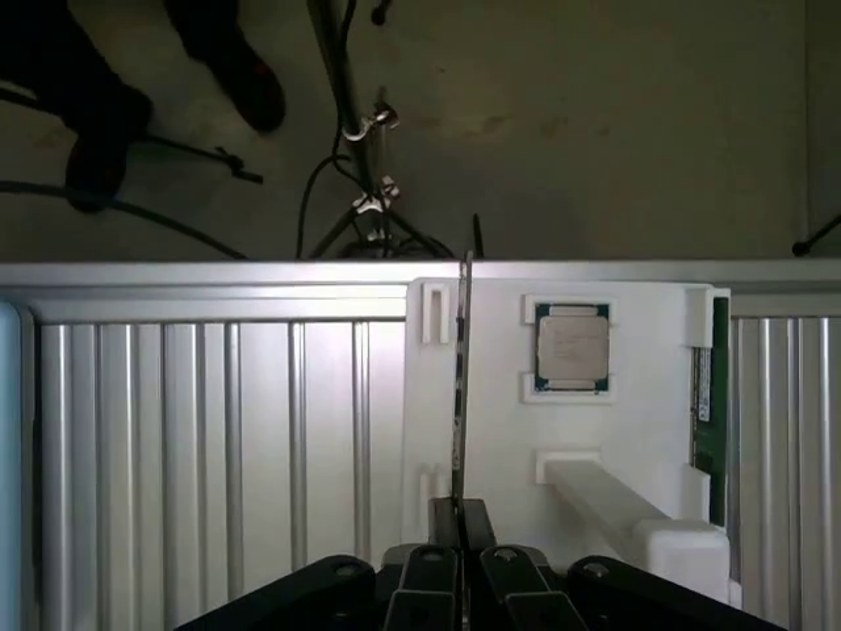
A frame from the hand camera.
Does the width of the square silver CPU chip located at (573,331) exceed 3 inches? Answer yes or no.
No
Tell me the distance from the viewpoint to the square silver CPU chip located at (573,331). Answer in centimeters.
30.5
